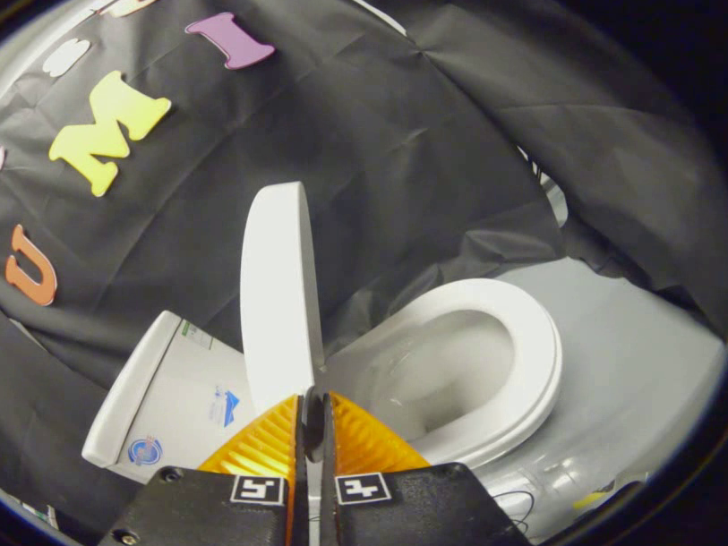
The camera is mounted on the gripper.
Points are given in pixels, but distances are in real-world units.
(1) Q: distance between pixel <297, 173> and pixel <359, 268>? Reply in plain English.
Solution: Measured point to point, pixel <297, 173> and pixel <359, 268> are 438 mm apart.
(2) How far away from the viewer does pixel <218, 382> sit? Reply in plain English.
Solution: In this image, the depth of pixel <218, 382> is roughly 409 mm.
(3) Would pixel <517, 443> be more than 200 mm from the camera in this shot? (Y/N)
Solution: Y
(4) I need to know: is pixel <178, 192> over 400 mm from the camera? (Y/N)
Solution: Y
(5) Does pixel <359, 268> lie beyond 2000 mm of the camera? (Y/N)
Solution: N
(6) Range to pixel <297, 173>? Reply in plain English.
Solution: The distance from the camera to pixel <297, 173> is 809 mm.
(7) What is the distance between the camera and pixel <197, 241>? Reply in plain English.
Solution: The distance between the lens and pixel <197, 241> is 782 mm.
